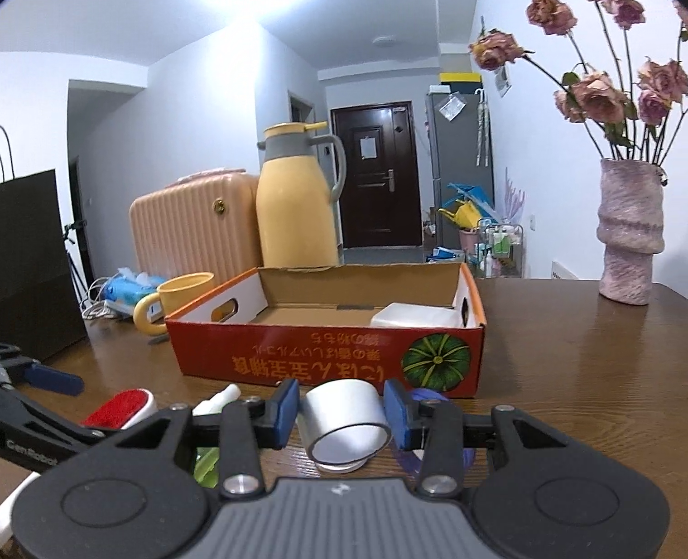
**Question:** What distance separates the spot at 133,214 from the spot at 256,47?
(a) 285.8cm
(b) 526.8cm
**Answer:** (a) 285.8cm

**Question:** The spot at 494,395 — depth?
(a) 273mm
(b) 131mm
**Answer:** (a) 273mm

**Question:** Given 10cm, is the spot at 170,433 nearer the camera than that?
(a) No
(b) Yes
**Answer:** (b) Yes

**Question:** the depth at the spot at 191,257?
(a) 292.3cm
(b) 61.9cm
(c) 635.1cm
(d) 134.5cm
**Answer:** (b) 61.9cm

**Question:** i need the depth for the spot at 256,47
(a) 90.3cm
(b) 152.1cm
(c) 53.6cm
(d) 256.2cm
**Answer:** (d) 256.2cm

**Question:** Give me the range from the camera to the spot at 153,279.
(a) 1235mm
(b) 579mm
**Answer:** (b) 579mm

